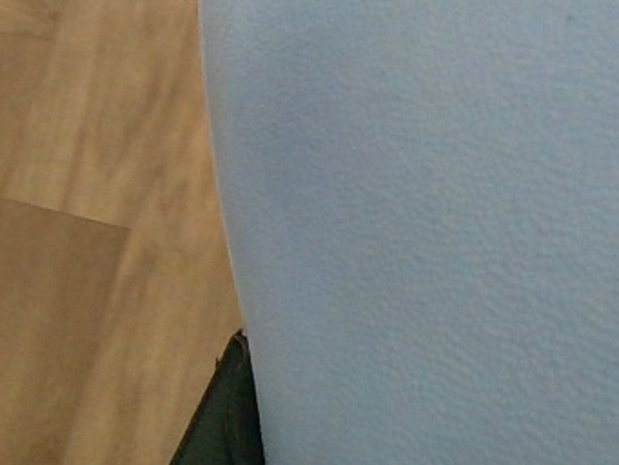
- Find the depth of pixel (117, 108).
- 19.9 inches
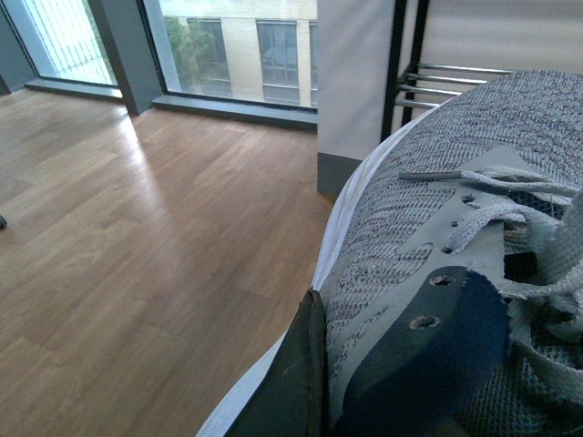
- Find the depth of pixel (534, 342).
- 3.1 inches
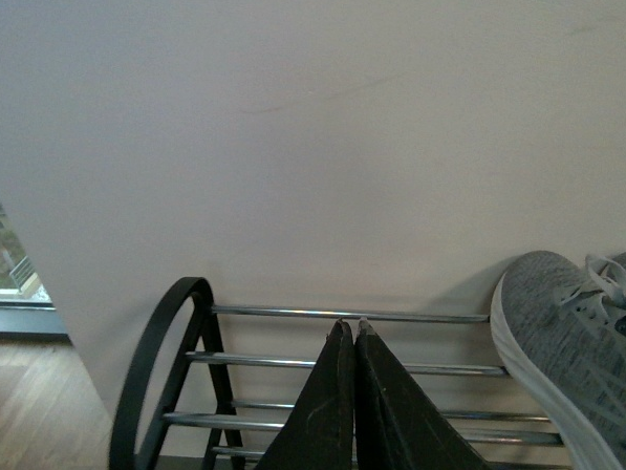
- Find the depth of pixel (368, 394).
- 3.0 inches
